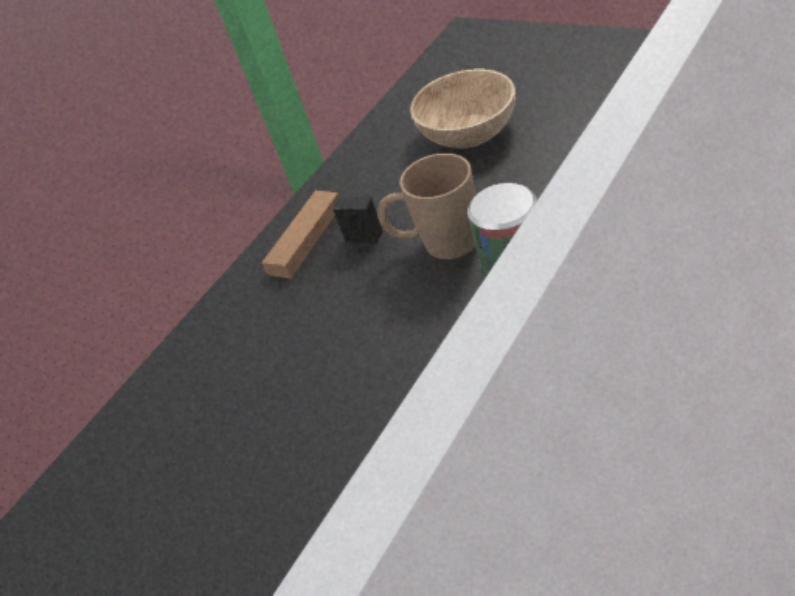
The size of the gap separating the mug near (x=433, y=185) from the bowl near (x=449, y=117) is 11.0 centimeters.
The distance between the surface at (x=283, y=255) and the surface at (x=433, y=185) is 20.6 centimeters.
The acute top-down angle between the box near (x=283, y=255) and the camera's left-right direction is 64 deg.
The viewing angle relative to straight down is 47 deg.
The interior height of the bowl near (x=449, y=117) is 5.2 centimeters.
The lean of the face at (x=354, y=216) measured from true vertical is 1 deg.
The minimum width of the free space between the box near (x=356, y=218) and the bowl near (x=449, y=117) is 14.3 centimeters.
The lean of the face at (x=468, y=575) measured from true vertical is 0 deg.
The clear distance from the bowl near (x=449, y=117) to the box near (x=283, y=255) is 14.0 centimeters.
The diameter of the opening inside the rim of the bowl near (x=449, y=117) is 13.5 centimeters.
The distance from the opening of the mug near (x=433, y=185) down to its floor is 9.5 centimeters.
